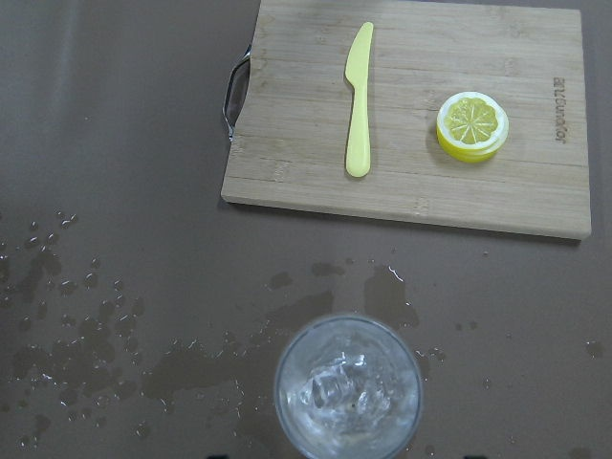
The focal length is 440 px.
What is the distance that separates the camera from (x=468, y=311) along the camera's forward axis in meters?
0.383

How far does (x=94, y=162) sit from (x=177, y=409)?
0.859 feet

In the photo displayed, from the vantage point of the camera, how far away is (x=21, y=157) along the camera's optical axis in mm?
467

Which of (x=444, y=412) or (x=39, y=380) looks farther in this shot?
(x=39, y=380)

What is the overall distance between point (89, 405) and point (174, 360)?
3.25 inches

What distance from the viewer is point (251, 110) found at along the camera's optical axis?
1.452 feet

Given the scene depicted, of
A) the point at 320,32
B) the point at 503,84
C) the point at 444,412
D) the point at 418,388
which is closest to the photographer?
the point at 418,388

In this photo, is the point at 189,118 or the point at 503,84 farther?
the point at 189,118

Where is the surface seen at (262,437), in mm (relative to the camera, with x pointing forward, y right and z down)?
(366, -37, 174)

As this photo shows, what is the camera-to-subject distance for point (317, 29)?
465mm

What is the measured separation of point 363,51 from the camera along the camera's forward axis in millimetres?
446

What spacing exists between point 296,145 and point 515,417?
11.84 inches

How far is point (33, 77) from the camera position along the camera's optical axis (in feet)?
1.630

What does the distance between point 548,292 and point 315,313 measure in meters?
0.203

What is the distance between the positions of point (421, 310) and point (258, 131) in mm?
228

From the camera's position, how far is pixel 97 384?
0.390 meters

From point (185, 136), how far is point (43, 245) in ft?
0.576

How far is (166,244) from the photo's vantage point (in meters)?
0.425

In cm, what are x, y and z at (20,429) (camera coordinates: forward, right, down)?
(38.4, -25.0, 17.6)

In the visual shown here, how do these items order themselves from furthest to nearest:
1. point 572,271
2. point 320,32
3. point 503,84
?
point 320,32 → point 503,84 → point 572,271

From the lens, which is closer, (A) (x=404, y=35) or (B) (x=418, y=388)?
(B) (x=418, y=388)

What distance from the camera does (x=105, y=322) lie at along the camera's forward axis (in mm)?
406

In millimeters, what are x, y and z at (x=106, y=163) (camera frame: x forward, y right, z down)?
(456, -207, -67)
